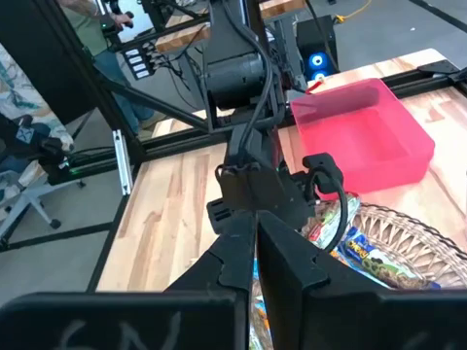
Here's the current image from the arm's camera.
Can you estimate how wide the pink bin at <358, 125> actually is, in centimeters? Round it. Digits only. 20
